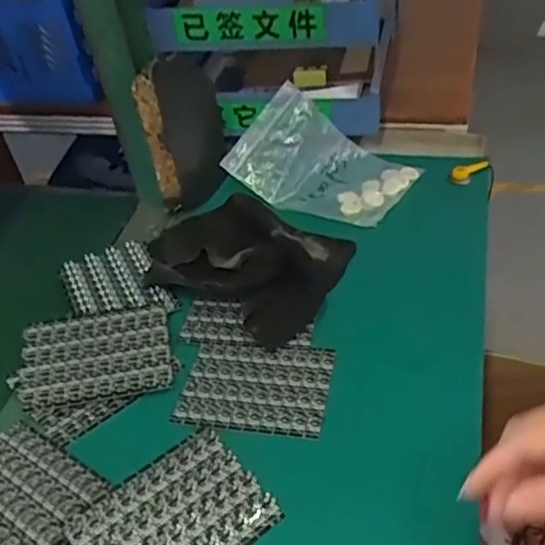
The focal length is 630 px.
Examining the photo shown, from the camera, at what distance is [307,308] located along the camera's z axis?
513 mm

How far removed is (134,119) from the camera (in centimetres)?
60.1

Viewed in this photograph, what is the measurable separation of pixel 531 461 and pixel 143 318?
0.325m

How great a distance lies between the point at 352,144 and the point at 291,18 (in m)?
0.141

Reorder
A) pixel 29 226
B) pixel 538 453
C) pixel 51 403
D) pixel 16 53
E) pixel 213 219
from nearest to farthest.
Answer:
pixel 538 453
pixel 51 403
pixel 213 219
pixel 29 226
pixel 16 53

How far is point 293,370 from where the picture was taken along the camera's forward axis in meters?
0.473

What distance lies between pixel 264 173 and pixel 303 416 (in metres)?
0.302

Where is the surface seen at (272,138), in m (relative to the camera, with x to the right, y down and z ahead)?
(0.000, -0.137, 0.672)

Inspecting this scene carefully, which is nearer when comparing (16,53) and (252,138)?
(252,138)

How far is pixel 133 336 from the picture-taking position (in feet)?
1.651

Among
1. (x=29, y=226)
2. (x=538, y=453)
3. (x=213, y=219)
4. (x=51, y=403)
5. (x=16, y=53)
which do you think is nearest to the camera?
(x=538, y=453)

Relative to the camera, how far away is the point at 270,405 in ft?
1.478

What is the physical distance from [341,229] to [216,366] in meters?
0.193

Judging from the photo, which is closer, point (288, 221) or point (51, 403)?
point (51, 403)

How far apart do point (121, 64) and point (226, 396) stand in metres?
0.307

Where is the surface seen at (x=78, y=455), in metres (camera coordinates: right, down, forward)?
(-0.136, 0.129, 0.436)

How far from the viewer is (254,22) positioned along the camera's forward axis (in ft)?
2.132

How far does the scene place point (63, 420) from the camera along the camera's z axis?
459mm

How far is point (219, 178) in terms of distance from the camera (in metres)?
0.687

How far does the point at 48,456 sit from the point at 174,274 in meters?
0.189

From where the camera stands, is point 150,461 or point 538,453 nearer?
point 538,453

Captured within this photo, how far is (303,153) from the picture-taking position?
67.1 cm

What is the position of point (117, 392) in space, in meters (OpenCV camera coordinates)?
(-0.116, 0.091, 0.469)
